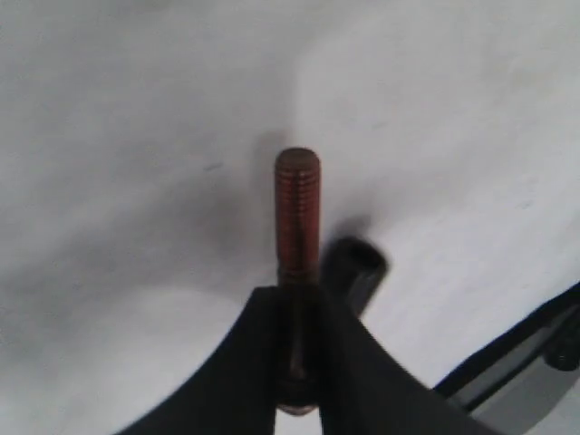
Operator: How far back from the lens is the threaded coppery bolt at pixel (298, 208)?
A. 0.16m B. 0.09m C. 0.28m
Robot: B
Operator: What's the depth of the point at (130, 14) in this frame?
A. 0.07m B. 0.04m
Robot: A
Operator: Report the depth value at the point at (83, 159).
A. 0.08m B. 0.12m
Robot: A
Operator: How far does the camera sit from the point at (61, 53)?
A. 0.07m B. 0.03m
Robot: A
Operator: At what distance from the camera does the point at (41, 27) appear?
A. 0.05m B. 0.07m
Robot: B
